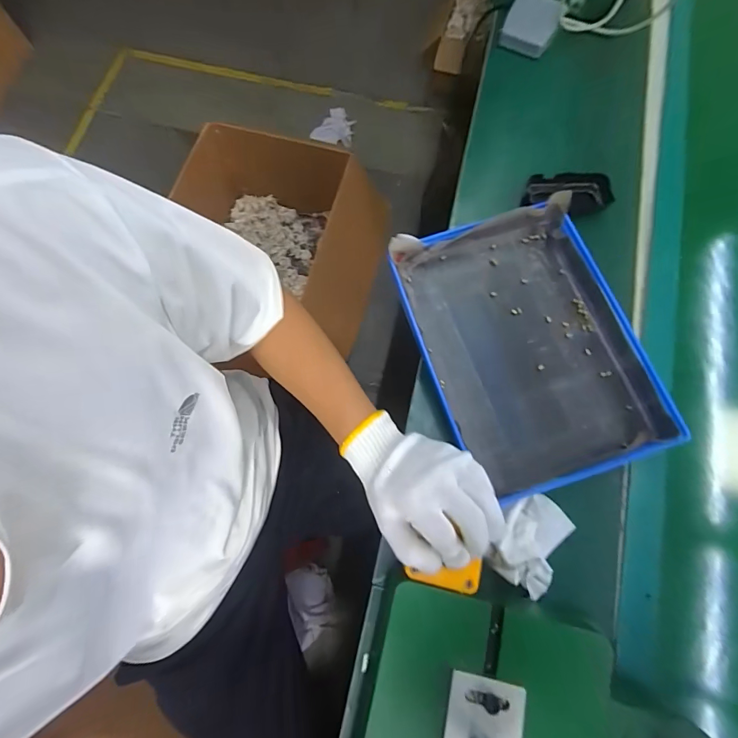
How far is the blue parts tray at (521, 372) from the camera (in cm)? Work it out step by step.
Edge pixels: (486, 220), (587, 477)
Real span: about 32.6 cm
Apparent span = sqrt((587 - 486)^2 + (477 - 220)^2) = 276 px
Focal length: about 380 px
Distance from the camera = focal length * real span / apparent span = 380 * 32.6 / 276 = 44.9 cm
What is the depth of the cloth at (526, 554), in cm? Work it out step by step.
Edge pixels: (551, 499), (512, 584)
Real span: about 9.6 cm
Apparent span = sqrt((551 - 512)^2 + (584 - 499)^2) = 94 px
Distance from the camera = focal length * real span / apparent span = 380 * 9.6 / 94 = 38.8 cm
